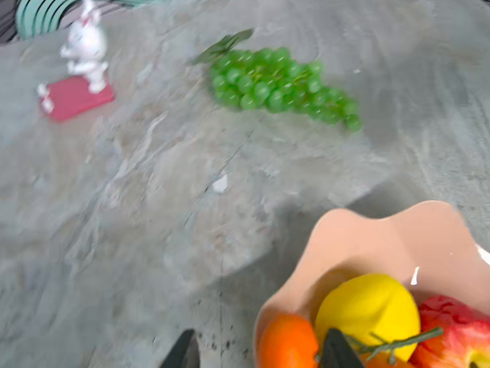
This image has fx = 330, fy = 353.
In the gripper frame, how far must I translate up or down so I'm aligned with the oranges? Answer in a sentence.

The oranges are 9.4 centimetres down.

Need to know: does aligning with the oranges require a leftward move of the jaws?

no

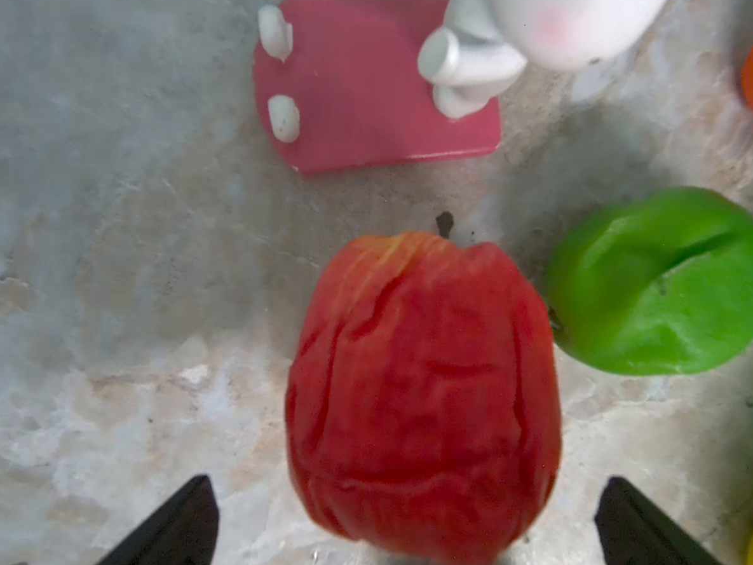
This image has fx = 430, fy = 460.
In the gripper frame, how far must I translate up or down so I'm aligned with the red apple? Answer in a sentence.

The red apple is 2.5 centimetres up.

